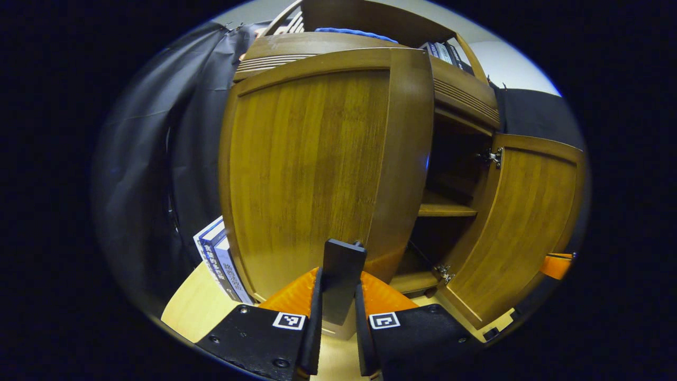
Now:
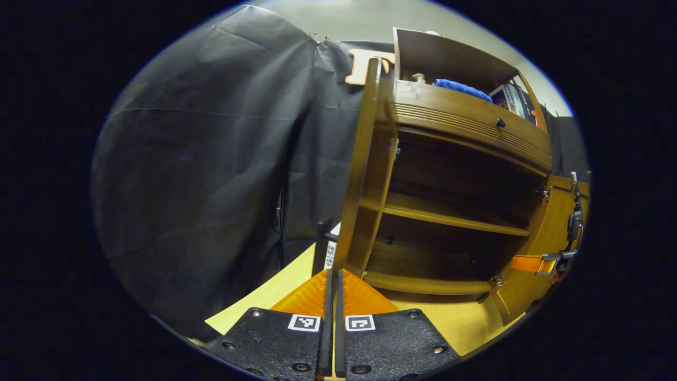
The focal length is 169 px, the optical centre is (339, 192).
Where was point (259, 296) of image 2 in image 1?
[172, 310]
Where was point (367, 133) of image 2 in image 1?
moved
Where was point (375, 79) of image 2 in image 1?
moved
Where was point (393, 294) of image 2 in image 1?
hidden
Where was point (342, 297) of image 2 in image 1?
on the gripper
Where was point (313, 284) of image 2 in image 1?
on the gripper
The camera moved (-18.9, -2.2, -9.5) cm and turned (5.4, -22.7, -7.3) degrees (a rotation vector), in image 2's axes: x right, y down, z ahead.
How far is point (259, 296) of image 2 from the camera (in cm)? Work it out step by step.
Match in image 1: (172, 310)
Lens distortion: too large to triangulate
Depth by eye: about 38.7 cm
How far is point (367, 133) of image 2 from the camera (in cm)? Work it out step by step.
Match in image 1: it moved, so can't triangulate
Depth by eye: about 12.0 cm
